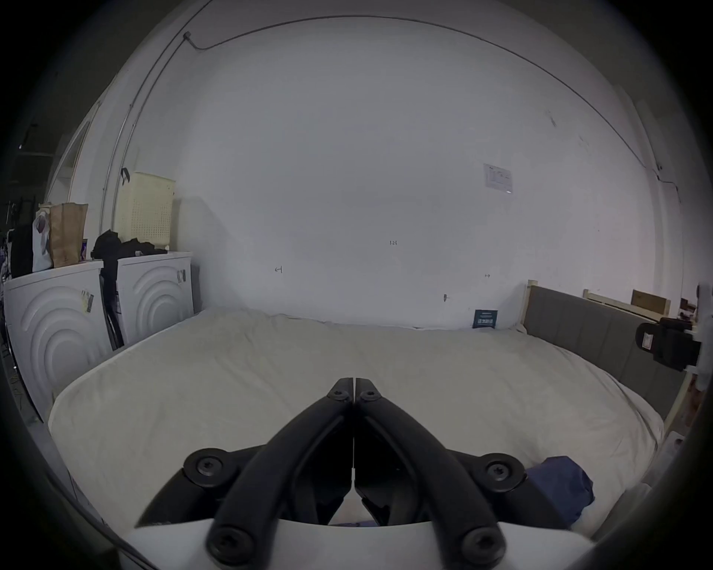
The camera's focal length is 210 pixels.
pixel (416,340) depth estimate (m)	0.957
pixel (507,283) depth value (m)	1.141
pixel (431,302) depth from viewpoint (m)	1.174
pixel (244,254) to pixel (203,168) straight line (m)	0.755
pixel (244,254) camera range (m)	1.174
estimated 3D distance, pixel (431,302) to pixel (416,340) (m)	0.309
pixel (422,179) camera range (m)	1.073
